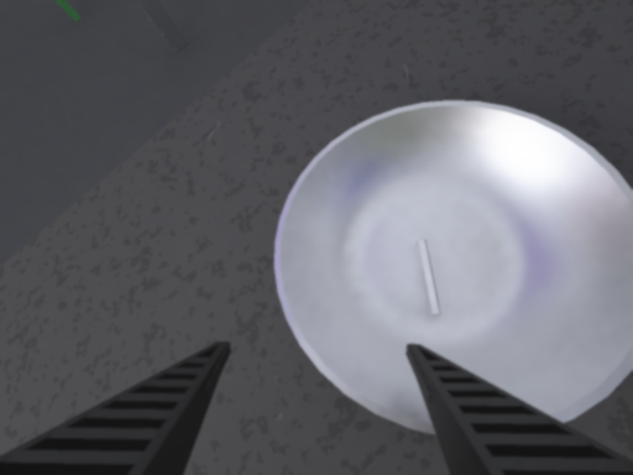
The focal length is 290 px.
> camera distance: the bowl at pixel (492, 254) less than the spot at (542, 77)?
Yes.
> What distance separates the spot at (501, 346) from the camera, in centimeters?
I'd say 11.9 centimeters.
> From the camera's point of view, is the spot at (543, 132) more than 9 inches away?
No.
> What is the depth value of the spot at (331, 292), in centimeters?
Estimated at 14.4 centimeters.
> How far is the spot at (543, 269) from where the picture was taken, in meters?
Around 0.126 meters.
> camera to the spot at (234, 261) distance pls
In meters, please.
0.177 meters, roughly.
